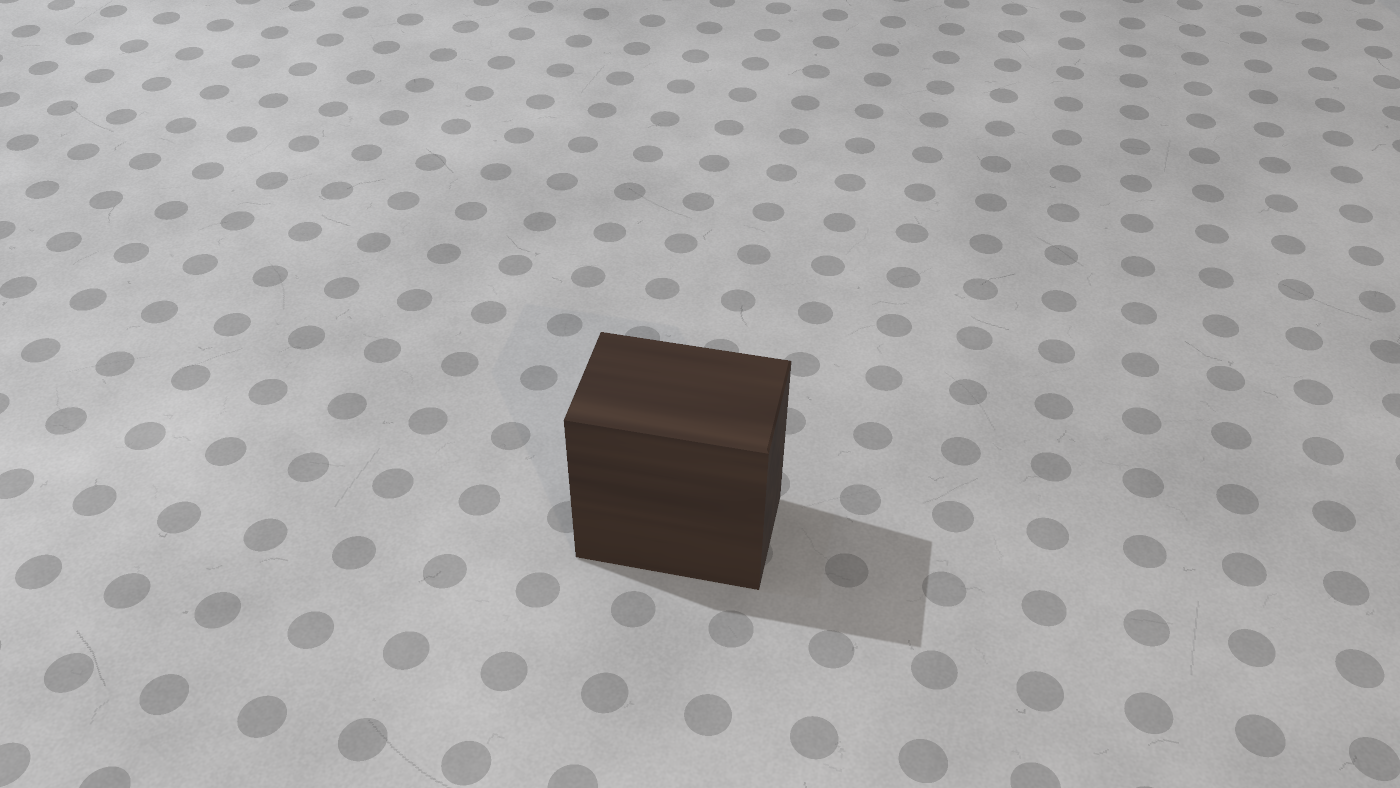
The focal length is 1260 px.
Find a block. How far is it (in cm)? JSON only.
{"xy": [677, 458], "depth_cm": 25.4}
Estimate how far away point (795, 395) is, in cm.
32.4
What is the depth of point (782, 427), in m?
0.27
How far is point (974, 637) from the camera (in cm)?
27.0
